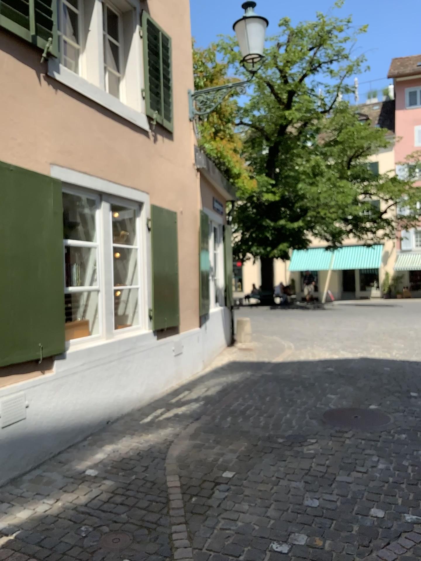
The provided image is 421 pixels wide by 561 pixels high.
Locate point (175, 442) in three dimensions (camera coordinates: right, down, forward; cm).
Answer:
(-31, 142, 409)

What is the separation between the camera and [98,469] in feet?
11.7

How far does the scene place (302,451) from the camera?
12.6 ft

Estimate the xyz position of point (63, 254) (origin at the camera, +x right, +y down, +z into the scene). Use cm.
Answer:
(-131, -22, 418)

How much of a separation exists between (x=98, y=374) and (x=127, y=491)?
1427 mm

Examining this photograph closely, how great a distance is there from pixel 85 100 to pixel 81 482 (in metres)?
3.34

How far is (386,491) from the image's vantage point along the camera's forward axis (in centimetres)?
316

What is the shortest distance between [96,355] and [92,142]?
79.8 inches

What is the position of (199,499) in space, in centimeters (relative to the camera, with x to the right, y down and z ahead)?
(-8, 146, 313)

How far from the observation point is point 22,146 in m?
3.64

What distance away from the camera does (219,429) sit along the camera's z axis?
14.4ft

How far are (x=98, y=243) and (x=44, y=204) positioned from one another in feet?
3.69

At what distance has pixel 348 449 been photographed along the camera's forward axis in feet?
12.7

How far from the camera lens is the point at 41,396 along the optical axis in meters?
3.73

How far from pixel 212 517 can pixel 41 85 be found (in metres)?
3.49

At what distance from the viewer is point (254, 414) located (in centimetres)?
481

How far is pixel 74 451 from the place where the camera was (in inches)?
153

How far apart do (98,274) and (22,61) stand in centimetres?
204

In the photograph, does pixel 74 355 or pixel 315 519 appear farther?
pixel 74 355
